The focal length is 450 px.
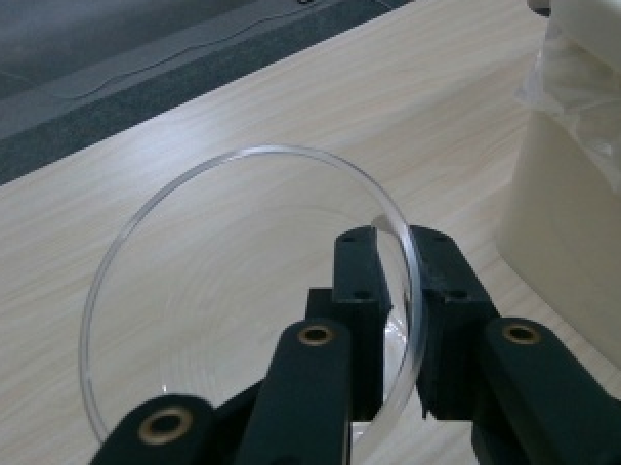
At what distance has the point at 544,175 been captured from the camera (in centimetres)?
17.9

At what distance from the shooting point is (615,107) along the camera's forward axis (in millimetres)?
127

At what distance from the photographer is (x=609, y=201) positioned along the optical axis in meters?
0.151

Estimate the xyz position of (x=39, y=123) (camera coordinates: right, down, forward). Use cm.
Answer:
(-81.3, -32.9, 143.4)

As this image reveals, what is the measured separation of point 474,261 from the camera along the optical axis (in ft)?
0.804

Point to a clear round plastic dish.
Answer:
[230, 287]

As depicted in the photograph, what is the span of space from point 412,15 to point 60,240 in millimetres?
331

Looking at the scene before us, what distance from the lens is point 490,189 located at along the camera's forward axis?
0.271 metres

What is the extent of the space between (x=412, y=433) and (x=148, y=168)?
0.790 feet

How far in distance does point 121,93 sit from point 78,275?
1.359m

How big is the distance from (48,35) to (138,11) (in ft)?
1.074

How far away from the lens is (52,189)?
32.1 centimetres

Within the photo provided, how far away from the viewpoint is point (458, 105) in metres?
0.317

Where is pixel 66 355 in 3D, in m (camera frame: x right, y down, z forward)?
(-0.128, 0.065, 0.247)

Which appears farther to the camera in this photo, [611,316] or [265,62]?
[265,62]

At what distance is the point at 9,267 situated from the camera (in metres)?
0.286

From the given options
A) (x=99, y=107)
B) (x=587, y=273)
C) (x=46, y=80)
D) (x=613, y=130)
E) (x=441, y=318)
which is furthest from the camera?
(x=46, y=80)
